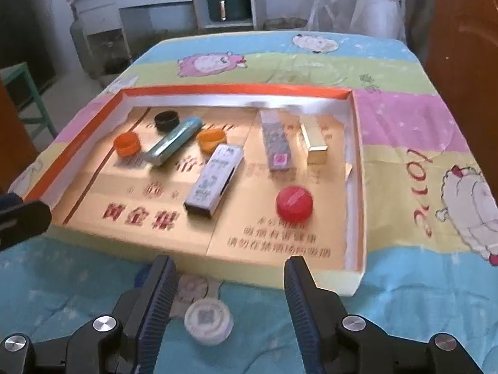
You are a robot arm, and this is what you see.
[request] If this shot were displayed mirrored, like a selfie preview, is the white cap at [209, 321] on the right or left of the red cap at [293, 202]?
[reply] Right.
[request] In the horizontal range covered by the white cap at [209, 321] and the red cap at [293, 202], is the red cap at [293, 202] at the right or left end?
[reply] Right.
